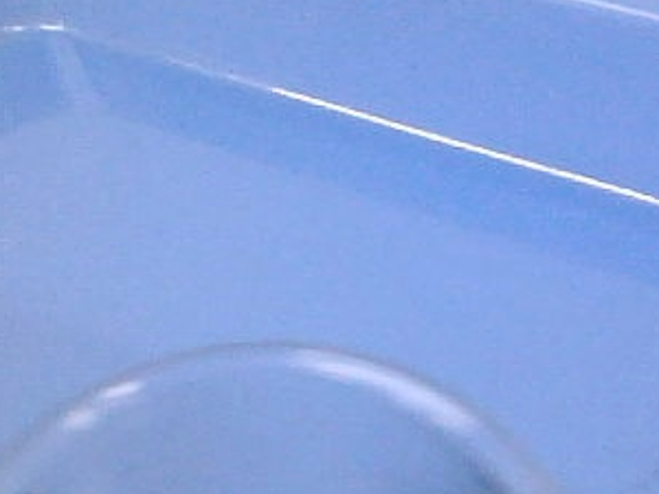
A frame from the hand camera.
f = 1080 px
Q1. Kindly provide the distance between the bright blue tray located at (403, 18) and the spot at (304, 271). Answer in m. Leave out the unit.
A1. 0.050

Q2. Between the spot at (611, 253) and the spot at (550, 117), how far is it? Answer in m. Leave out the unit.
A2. 0.027

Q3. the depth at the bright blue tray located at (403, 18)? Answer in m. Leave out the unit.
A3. 0.205

